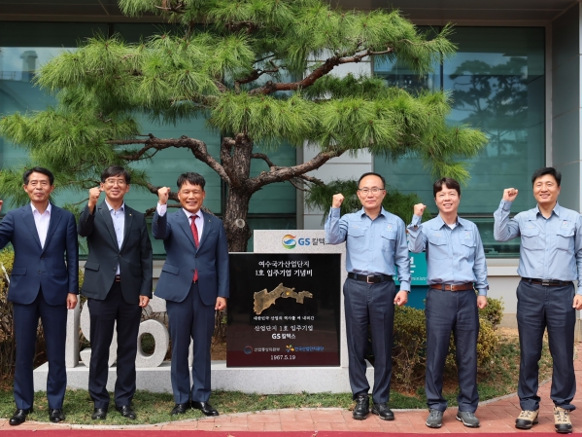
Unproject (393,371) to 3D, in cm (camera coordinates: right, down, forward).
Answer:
(85, 126, 542)

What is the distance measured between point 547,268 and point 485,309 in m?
1.95

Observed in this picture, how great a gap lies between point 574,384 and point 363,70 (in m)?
4.70

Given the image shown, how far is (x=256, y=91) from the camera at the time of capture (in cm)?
570

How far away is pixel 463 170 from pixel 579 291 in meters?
1.30

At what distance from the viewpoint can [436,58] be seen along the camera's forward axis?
563cm

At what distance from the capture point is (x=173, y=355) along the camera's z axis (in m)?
4.67

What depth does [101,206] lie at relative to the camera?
180 inches

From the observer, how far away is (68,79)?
4.91 meters

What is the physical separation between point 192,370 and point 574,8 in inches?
249

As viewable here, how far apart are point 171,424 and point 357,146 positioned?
93.6 inches

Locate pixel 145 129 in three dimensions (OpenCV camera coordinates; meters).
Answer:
(-1.83, -1.11, 8.21)

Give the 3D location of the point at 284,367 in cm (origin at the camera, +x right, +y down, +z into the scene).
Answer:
(-5, 118, 522)

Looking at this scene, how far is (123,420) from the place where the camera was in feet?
14.6

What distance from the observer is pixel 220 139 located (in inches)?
325

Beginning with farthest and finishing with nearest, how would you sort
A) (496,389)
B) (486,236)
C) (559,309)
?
(486,236) → (496,389) → (559,309)

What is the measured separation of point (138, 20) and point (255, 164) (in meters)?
2.31

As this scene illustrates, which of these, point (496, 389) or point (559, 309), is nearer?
point (559, 309)

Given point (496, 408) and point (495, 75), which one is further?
point (495, 75)

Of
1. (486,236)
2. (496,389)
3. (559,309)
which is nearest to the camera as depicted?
(559,309)

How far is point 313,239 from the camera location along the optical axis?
5.30m

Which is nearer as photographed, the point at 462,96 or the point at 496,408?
the point at 496,408

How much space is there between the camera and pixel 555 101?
8403 mm
